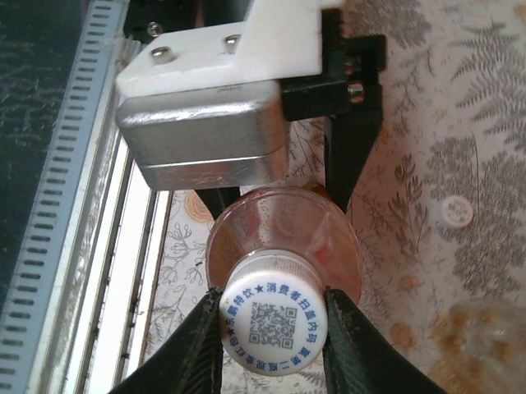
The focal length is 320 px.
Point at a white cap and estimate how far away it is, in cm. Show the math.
Pixel: (274, 310)
Edges: (267, 250), (278, 375)
Apparent size = √((278 − 267)² + (375 − 250)²) = 125 px
Actual size ≈ 3.6 cm
Depth = focal length × actual size ÷ apparent size = 320 × 3.6 ÷ 125 = 9.2 cm
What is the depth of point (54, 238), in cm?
29.0
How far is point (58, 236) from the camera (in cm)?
29.0
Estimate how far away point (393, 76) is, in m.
0.330
